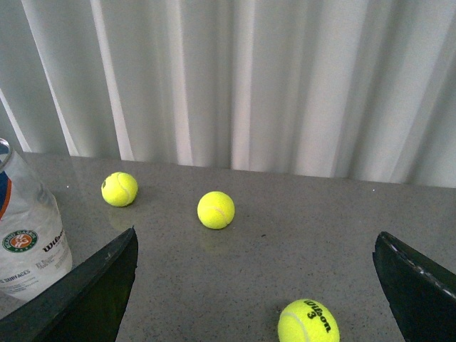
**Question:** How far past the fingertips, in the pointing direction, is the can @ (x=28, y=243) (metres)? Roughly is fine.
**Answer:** around 0.15 metres

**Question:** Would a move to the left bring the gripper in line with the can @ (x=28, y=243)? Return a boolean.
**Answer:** true

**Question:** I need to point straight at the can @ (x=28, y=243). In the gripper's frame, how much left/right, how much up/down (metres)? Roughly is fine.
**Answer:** 0.22 metres left, 0.15 metres down

